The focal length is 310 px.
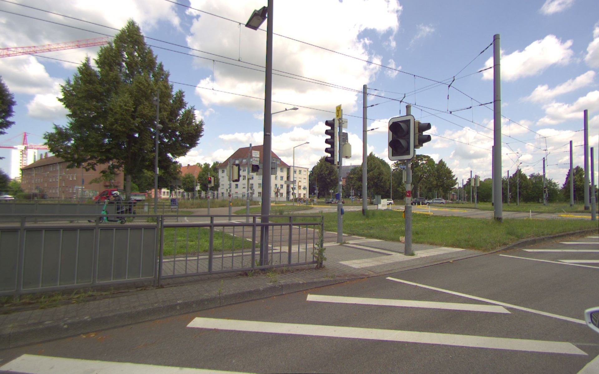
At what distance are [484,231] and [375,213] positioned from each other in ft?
34.2

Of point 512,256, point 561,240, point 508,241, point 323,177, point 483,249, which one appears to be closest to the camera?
point 512,256

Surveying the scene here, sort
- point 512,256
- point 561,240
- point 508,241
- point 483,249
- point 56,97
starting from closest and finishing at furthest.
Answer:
point 512,256 < point 483,249 < point 508,241 < point 561,240 < point 56,97

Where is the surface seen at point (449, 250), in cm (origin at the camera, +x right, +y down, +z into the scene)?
(363, 145, 757)

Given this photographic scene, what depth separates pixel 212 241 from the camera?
29.1 feet

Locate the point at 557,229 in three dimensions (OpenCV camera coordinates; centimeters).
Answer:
(880, 134, 1059)

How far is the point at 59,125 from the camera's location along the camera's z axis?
2266 cm

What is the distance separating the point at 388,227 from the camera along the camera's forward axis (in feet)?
41.2

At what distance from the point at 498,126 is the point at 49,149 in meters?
28.1

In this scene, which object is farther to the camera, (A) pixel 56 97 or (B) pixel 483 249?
(A) pixel 56 97

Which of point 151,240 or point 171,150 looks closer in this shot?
point 151,240

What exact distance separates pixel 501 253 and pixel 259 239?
6479mm

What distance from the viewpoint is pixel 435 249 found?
7.81 m

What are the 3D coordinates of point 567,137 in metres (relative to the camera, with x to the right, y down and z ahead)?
(35.77, -6.66, 41.41)

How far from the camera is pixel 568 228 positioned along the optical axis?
11.0m

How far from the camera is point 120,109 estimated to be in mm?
20601

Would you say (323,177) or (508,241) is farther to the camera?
(323,177)

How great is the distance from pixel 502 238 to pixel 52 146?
26769 mm

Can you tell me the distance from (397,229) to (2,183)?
323 ft

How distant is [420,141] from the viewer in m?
7.30

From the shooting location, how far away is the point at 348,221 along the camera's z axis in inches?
599

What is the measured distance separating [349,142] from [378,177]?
64.9 meters

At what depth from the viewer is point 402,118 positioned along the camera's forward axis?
23.5ft
